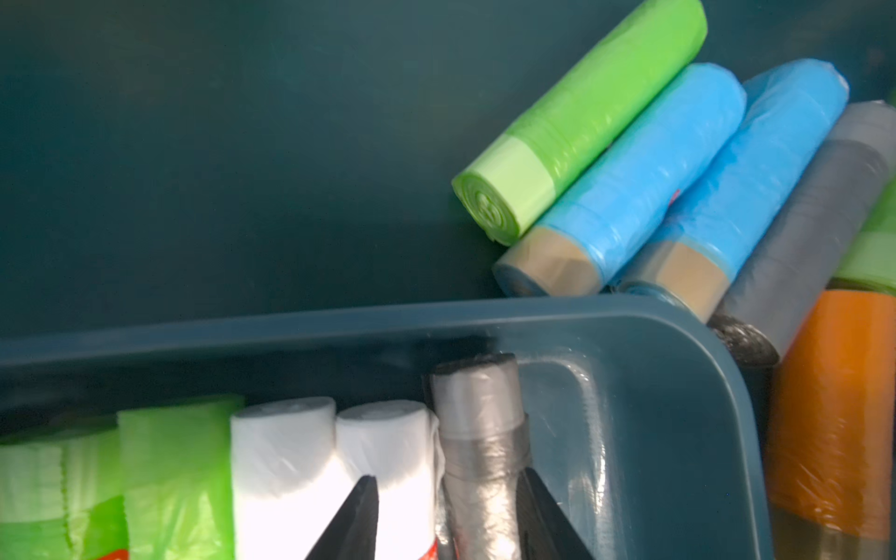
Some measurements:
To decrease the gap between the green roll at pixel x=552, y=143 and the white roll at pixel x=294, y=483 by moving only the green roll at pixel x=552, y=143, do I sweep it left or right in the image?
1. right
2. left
2
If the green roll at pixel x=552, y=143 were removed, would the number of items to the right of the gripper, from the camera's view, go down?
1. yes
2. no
1
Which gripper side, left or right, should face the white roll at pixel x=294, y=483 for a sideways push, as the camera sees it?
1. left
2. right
1
